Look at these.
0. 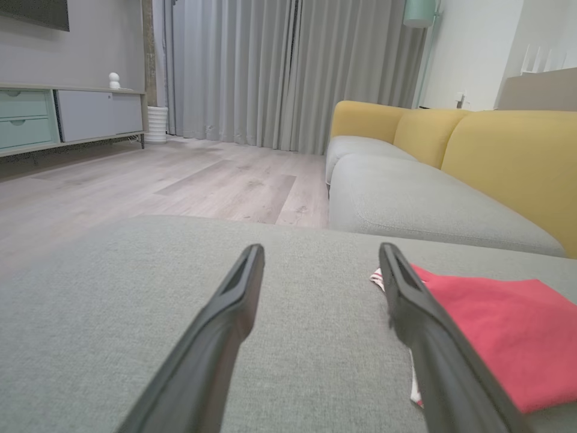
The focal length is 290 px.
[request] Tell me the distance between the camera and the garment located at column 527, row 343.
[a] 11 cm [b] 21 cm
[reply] [b]
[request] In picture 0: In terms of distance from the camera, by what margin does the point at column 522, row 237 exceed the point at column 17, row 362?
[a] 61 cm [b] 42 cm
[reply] [b]
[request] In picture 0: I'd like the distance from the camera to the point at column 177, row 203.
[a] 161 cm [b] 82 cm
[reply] [a]
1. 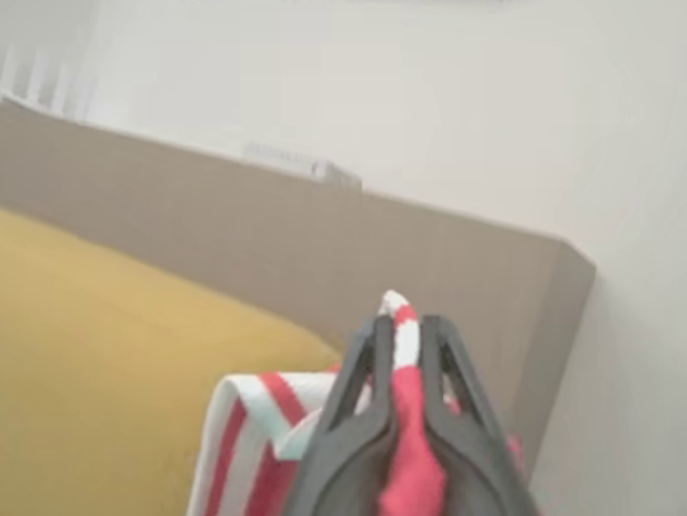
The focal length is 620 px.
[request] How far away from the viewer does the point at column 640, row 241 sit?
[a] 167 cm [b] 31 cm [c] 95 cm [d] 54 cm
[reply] [c]
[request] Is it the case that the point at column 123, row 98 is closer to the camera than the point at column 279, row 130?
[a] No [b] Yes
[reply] [a]
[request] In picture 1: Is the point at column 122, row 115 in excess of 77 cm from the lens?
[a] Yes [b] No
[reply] [a]
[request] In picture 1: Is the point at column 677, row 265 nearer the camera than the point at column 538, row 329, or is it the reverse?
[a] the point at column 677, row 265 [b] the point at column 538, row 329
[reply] [b]
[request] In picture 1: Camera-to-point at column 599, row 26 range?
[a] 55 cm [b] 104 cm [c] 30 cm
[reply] [b]
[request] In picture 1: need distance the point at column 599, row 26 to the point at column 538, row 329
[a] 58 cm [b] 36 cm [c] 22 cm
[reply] [a]
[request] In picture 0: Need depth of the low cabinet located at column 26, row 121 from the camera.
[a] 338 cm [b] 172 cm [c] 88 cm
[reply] [b]
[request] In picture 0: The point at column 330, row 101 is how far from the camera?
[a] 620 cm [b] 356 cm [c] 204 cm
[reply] [b]
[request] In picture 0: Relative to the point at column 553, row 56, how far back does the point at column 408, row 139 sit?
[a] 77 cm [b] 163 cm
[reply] [a]
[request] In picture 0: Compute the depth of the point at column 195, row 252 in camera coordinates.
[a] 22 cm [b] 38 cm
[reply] [b]
